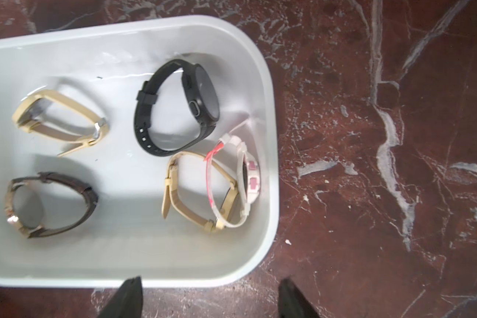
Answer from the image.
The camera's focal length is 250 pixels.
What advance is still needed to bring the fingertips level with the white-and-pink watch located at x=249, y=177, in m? 0.092 meters
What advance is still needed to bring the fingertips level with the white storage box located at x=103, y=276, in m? 0.056 meters
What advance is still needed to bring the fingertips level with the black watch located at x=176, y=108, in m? 0.151 meters
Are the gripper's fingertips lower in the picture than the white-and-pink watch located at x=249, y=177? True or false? True
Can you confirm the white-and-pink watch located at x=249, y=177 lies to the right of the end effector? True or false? True
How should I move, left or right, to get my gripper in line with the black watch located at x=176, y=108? Left
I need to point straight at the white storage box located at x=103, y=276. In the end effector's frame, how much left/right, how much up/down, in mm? Left: 72 millimeters, down: 64 millimeters
